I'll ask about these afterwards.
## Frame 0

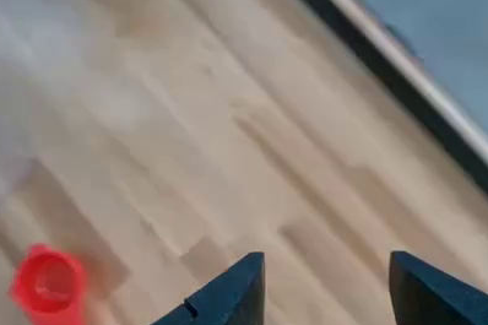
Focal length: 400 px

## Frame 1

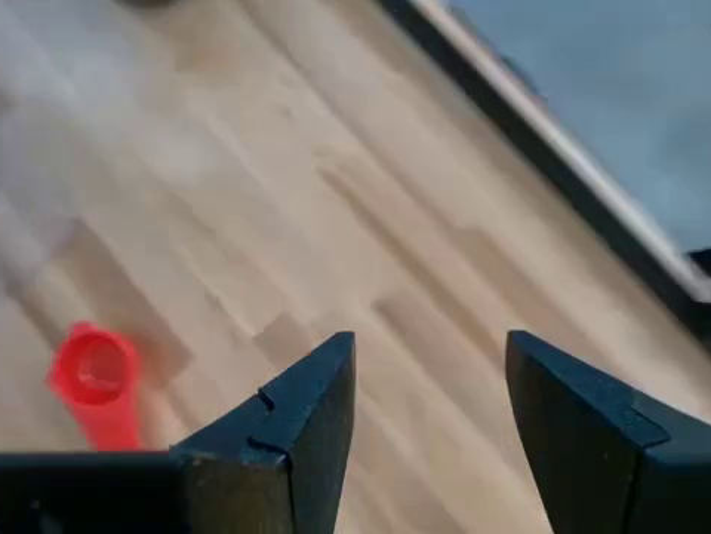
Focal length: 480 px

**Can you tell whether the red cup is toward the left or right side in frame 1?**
left

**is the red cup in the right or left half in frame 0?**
left

